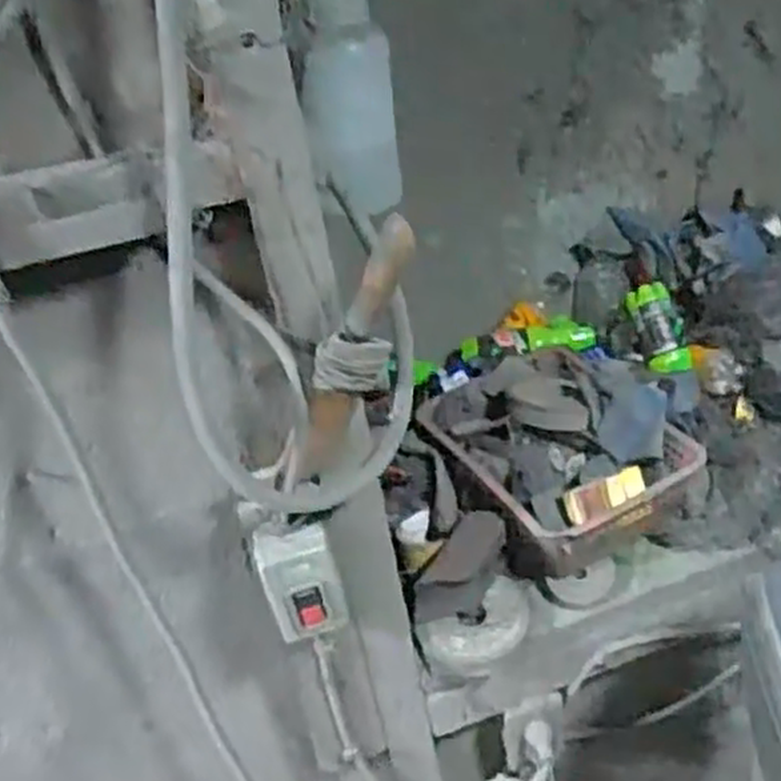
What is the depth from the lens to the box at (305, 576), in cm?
79.7
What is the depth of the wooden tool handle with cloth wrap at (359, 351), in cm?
68.6
